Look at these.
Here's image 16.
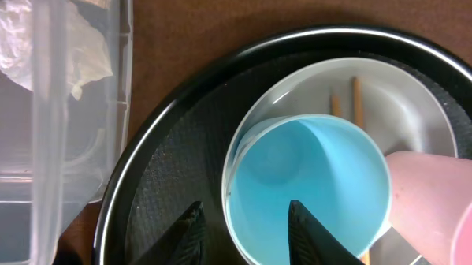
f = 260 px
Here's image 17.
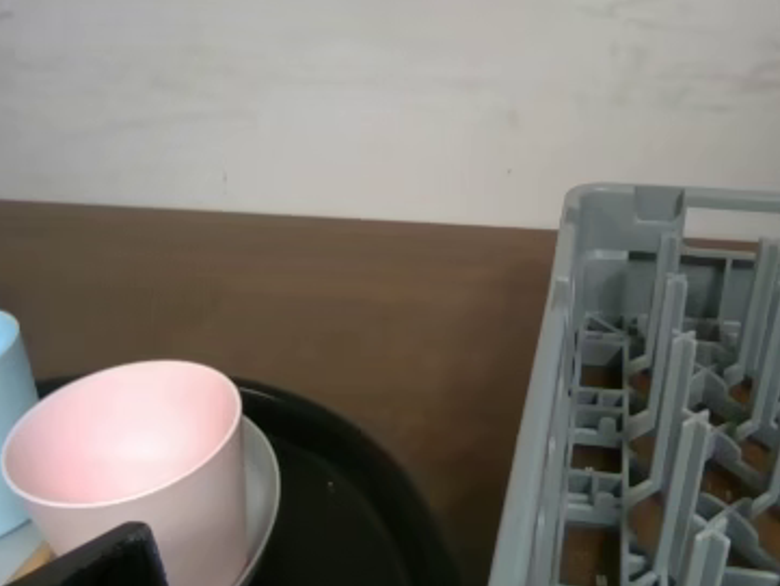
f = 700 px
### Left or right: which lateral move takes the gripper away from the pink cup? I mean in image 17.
right

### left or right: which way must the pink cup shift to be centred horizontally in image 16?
left

